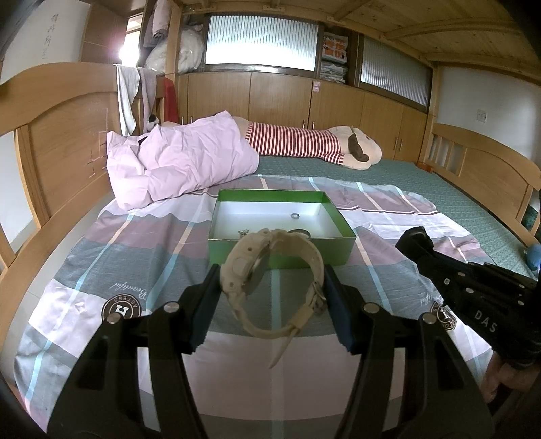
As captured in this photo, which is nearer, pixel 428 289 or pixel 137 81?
pixel 428 289

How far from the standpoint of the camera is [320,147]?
1.045 m

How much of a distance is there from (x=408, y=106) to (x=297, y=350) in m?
1.736

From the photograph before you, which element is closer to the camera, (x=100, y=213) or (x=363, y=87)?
(x=100, y=213)

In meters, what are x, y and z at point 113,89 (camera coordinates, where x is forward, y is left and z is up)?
(0.446, 0.522, 0.416)

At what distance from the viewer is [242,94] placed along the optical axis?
3.573 feet

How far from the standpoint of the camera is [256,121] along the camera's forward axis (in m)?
1.189

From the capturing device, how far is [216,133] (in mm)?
712

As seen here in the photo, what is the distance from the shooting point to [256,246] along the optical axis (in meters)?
0.111

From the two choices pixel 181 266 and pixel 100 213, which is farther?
pixel 100 213

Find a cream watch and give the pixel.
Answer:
[267,270]

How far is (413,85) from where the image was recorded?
3.659ft

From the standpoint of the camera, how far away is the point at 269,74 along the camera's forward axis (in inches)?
40.99

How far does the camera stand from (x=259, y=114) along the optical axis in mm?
1166

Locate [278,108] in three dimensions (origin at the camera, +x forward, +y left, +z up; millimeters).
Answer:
(1160, -48, 646)

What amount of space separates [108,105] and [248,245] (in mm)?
724

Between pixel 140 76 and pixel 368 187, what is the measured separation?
3.400ft

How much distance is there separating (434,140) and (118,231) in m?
2.023
